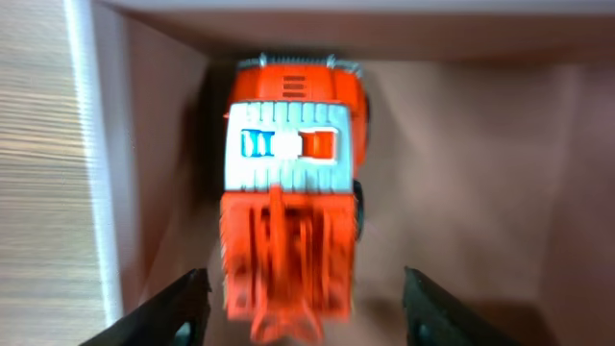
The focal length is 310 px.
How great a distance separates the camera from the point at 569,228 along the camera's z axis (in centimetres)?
17.0

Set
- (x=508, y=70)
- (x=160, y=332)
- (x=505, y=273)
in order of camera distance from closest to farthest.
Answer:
(x=160, y=332) < (x=508, y=70) < (x=505, y=273)

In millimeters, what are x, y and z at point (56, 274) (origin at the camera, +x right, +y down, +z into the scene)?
(-152, 61, 186)

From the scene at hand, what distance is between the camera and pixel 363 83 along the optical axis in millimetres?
159

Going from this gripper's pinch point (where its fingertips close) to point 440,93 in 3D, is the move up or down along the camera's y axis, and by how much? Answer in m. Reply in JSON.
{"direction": "up", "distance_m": 0.075}

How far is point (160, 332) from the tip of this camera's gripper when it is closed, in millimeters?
42

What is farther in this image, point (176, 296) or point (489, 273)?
point (489, 273)

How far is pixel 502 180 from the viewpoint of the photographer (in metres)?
0.167

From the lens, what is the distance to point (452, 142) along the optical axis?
0.536ft

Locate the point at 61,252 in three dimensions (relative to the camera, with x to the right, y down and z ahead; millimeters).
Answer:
(-146, 46, 183)

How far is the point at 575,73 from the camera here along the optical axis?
0.508ft

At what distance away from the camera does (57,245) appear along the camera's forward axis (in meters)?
0.182

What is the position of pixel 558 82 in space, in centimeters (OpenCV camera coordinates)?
(12.7, -4.7, 15.6)

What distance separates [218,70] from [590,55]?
0.557ft

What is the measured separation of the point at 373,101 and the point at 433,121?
33mm

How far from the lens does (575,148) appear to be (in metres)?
0.162

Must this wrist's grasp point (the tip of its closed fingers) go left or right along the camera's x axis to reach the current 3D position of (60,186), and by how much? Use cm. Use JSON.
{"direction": "left", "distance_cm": 14.0}

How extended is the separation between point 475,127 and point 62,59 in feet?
0.716

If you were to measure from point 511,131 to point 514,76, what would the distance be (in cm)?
2.8

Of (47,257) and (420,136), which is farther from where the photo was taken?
(47,257)

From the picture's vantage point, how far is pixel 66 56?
0.529ft

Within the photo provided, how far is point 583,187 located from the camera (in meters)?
0.166

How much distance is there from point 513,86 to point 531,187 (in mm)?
55

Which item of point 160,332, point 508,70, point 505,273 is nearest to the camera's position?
point 160,332

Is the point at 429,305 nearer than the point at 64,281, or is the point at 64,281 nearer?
the point at 429,305

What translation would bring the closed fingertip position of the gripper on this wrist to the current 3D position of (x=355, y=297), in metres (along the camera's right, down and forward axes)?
(0.029, 0.039, 0.088)

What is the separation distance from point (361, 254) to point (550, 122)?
12.1 cm
